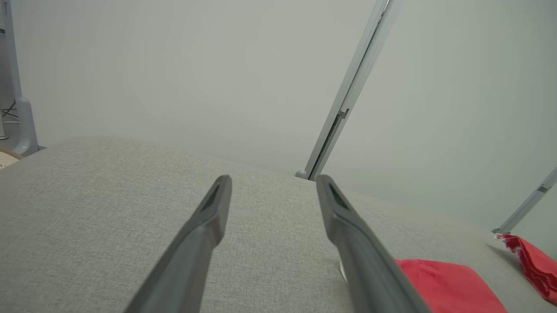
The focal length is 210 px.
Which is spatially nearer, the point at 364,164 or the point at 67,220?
the point at 67,220

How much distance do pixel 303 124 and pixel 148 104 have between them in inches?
19.82

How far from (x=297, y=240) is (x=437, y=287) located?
167mm

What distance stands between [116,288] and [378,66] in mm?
780

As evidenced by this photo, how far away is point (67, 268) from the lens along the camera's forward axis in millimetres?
168

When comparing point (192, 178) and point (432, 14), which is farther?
point (432, 14)

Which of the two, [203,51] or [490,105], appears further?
[490,105]

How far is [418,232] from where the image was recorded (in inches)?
16.17

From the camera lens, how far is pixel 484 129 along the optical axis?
2.521 ft

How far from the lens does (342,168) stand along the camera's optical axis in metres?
0.81

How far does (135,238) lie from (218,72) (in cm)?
55.4

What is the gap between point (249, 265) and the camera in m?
0.22

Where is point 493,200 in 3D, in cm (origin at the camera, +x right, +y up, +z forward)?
(97.5, -15.4, 92.5)

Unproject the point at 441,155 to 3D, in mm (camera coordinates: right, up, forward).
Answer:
(629, 42, 809)

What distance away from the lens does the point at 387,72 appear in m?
0.67

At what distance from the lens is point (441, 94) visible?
705 millimetres

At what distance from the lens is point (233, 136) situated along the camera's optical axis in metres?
0.73

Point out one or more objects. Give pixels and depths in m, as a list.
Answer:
- garment (448, 287): 0.235 m
